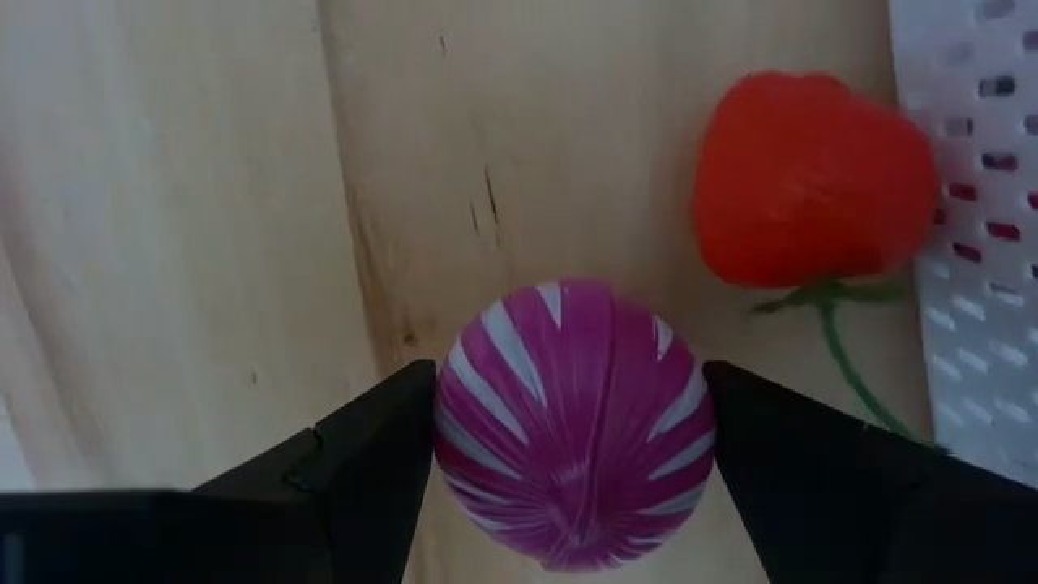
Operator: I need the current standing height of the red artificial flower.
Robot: Approximately 3.0 centimeters.
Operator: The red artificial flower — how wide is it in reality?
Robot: Approximately 4.1 centimeters.
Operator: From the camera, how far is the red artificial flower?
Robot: Approximately 8.4 centimeters.
